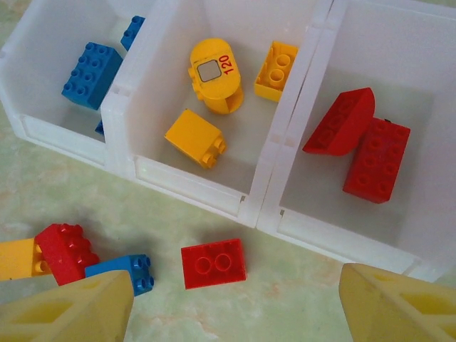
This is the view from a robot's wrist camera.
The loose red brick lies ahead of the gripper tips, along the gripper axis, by 9.9 cm.
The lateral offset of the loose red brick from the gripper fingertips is 1.4 cm to the left.
